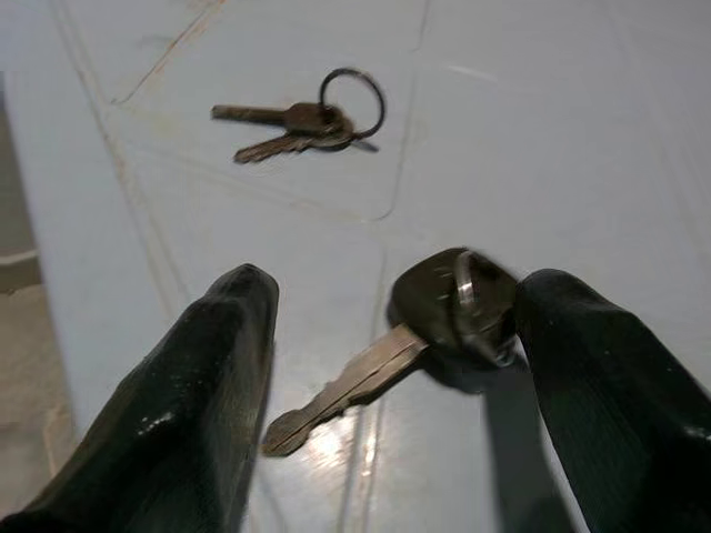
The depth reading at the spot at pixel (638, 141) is 207 mm.
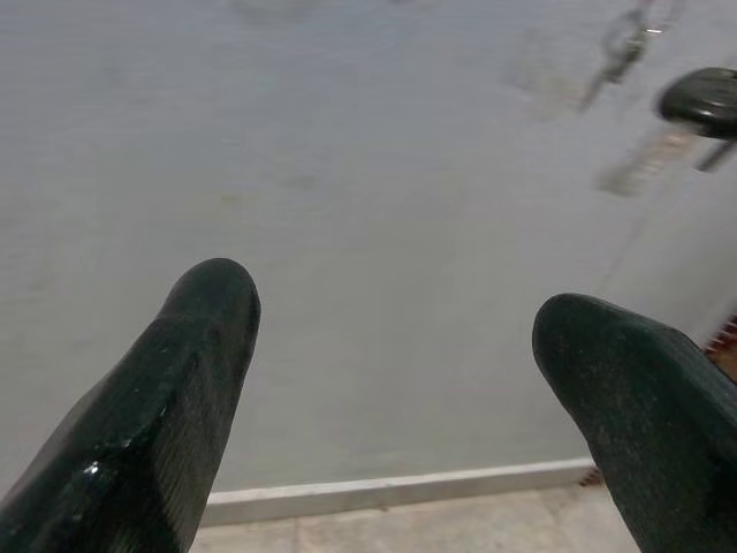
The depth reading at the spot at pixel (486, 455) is 920 mm.
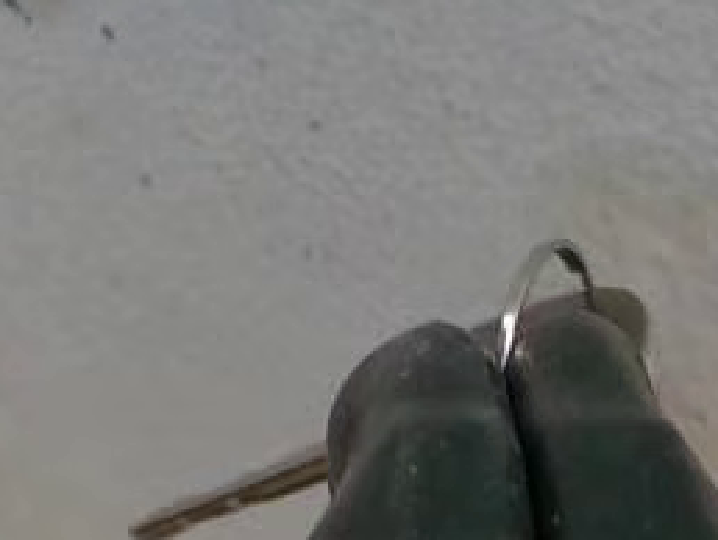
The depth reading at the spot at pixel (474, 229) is 205 mm.
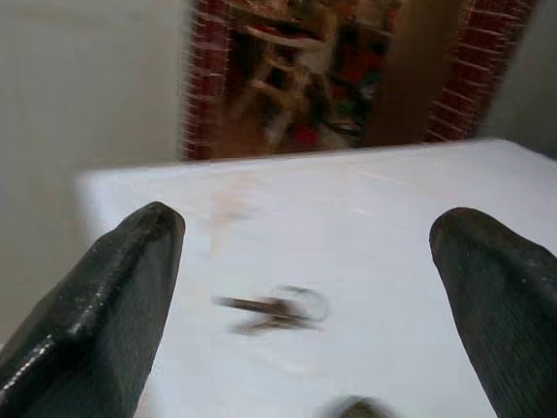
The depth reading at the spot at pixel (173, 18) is 735 mm.
